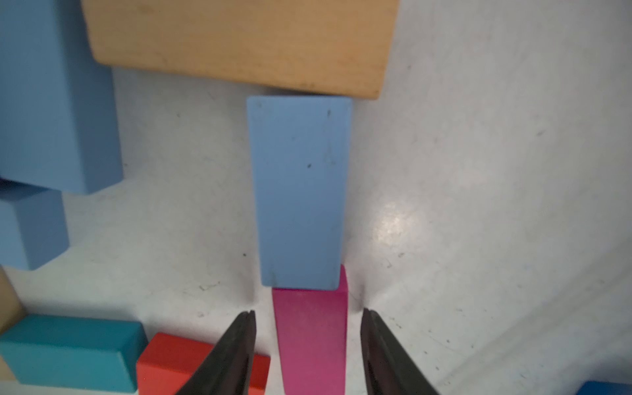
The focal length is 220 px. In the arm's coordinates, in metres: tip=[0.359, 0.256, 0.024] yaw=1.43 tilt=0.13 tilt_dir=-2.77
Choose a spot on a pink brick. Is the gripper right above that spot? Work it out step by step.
Pink brick: pixel (311, 342)
Going straight down, the gripper lands at: (311, 323)
Gap right in the image ≈ 0.001 m
Gap up in the image ≈ 0.003 m
Image right, in the arm's axes = (cos(yaw), sin(yaw)) = (cos(1.43), sin(1.43)) = (0.140, 0.990)
Image up, in the arm's axes = (-sin(yaw), cos(yaw)) = (-0.990, 0.140)
Move = gap right · image right + gap up · image up = 0.001 · (0.140, 0.990) + 0.003 · (-0.990, 0.140) = (-0.003, 0.001) m
Target = tip + move = (0.359, 0.256) + (-0.003, 0.001) = (0.356, 0.257) m
Length of the move = √((-0.003)² + 0.001²) = 0.003 m
Lined up (within 0.02 m)? 0.003 < 0.02, so yes
